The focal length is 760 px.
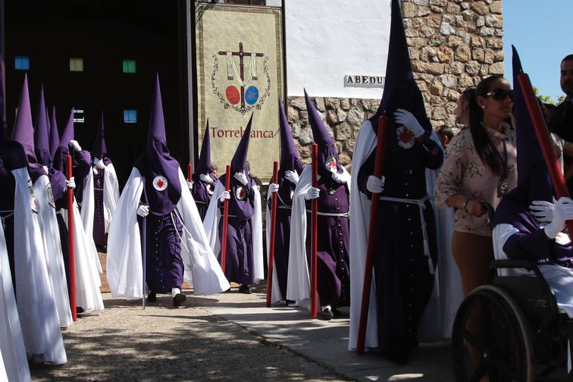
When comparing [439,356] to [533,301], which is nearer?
[533,301]

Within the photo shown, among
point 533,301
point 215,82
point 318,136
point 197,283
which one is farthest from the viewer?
point 215,82

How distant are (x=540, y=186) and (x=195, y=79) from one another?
10.7 metres

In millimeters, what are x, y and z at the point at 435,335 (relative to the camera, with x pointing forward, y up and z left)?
(5969, -1133, -1165)

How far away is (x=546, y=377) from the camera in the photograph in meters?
3.75

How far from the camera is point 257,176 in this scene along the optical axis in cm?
1395

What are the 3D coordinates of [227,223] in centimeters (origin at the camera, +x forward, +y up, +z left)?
(1062, -45, 84)

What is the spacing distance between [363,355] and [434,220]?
3.80 ft

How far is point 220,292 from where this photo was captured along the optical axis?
31.5 ft

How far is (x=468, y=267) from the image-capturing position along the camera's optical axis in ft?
15.4

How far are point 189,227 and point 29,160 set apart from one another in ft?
11.2

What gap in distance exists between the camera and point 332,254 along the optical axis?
314 inches

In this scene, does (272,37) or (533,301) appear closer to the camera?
(533,301)

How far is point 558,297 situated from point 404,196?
198 centimetres

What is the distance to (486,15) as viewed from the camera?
16094 millimetres

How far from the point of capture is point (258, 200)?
39.0ft

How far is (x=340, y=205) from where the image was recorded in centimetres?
812

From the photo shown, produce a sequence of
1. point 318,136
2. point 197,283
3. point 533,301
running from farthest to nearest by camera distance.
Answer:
point 197,283 → point 318,136 → point 533,301

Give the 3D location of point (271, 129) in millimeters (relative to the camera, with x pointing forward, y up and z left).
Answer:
(14360, 1157, 285)

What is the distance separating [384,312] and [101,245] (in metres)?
10.1

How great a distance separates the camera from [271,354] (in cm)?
585

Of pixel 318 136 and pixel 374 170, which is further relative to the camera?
pixel 318 136

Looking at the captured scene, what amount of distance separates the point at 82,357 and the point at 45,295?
0.67m
